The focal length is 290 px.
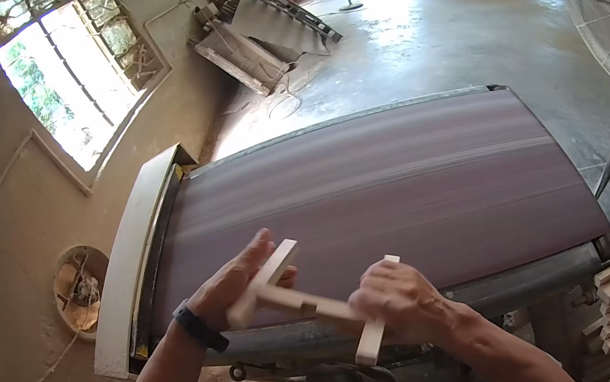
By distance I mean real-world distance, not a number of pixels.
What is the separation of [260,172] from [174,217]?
284mm

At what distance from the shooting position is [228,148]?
252.5 cm

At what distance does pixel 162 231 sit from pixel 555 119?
2.564 metres

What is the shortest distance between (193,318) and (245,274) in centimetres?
7.6

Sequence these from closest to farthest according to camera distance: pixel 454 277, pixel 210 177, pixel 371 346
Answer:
pixel 371 346 < pixel 454 277 < pixel 210 177

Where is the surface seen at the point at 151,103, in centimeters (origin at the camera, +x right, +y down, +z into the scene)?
(-132.7, -77.3, 211.5)

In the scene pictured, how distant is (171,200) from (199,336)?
594 mm

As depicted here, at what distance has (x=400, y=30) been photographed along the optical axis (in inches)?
128.45

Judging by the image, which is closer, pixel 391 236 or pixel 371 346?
pixel 371 346

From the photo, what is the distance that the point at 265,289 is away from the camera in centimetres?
30.2

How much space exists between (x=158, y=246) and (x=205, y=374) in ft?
3.136

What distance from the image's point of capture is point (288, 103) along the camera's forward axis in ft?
8.649

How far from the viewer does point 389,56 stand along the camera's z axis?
2701 millimetres

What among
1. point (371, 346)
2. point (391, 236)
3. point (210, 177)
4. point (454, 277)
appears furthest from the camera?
point (210, 177)

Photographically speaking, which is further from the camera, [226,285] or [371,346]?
[226,285]

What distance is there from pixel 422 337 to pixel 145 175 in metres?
0.924

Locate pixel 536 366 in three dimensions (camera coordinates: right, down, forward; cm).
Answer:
(23.7, 17.9, 18.3)

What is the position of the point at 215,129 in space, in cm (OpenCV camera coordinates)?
(-97.0, -66.6, 292.1)

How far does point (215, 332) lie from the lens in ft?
0.911

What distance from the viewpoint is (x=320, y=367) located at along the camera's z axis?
0.547m

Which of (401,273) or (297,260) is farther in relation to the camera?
(297,260)

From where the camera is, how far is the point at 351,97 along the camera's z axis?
235.6 centimetres

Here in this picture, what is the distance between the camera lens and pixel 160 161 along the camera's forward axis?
34.64 inches
